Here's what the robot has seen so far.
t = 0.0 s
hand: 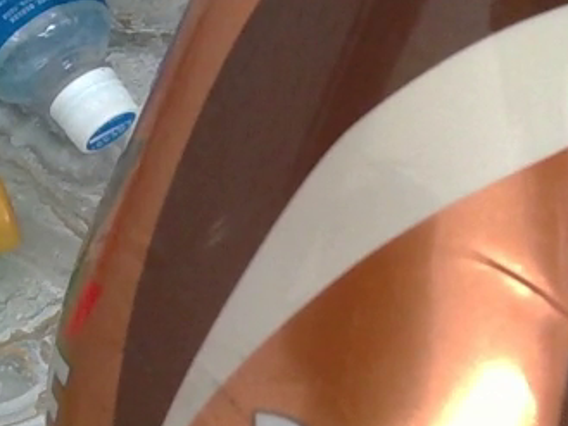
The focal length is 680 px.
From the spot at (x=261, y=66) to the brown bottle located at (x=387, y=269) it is 2 centimetres.
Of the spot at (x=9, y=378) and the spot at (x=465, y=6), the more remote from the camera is the spot at (x=9, y=378).
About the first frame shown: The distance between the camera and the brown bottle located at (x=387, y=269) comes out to 5 centimetres.
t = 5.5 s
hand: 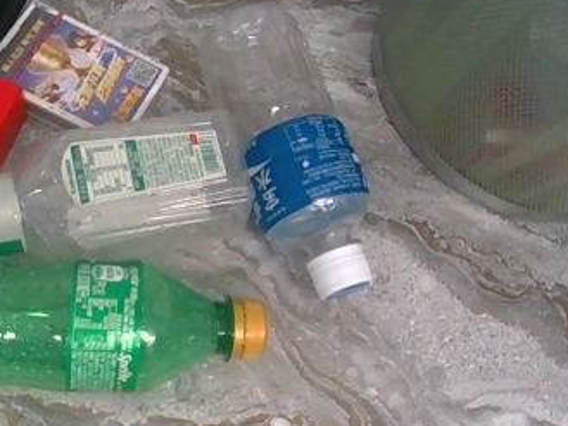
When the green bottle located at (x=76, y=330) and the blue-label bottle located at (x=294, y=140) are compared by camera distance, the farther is the blue-label bottle.
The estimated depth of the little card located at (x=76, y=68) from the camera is 38 centimetres.
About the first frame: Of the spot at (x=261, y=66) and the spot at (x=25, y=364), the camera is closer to the spot at (x=261, y=66).
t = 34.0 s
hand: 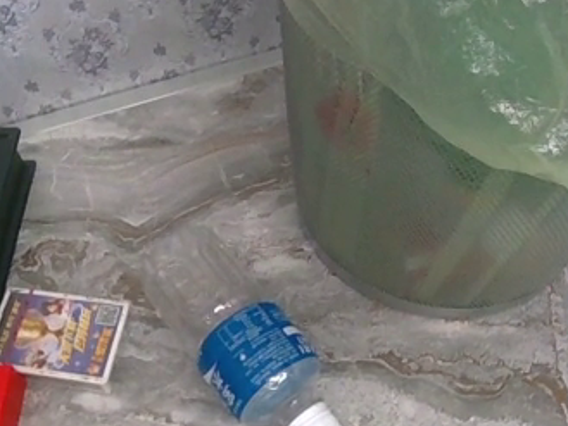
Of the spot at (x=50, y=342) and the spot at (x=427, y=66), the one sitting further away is the spot at (x=50, y=342).
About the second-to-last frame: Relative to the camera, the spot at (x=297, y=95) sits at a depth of 36 centimetres.
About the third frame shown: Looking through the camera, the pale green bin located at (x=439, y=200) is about 35 centimetres away.
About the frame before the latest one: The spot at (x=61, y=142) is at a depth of 32 centimetres.
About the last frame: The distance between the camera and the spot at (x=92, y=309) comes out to 45 centimetres.
